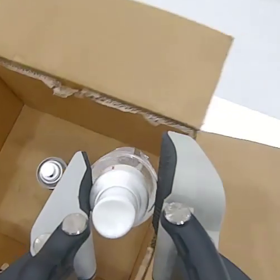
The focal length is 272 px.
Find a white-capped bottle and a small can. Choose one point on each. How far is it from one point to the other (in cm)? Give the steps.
White-capped bottle: pixel (120, 197), depth ~ 10.0 cm
Small can: pixel (51, 172), depth ~ 35.1 cm
Offset across the image ~ 10.4 cm
Depth offset = 35.1 - 10.0 = 25.1 cm
Distance = sqrt(offset across the image**2 + depth offset**2) = sqrt(10.4**2 + 25.1**2) = 27.2 cm
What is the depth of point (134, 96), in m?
0.319
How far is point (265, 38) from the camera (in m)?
1.214
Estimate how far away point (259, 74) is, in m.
1.164
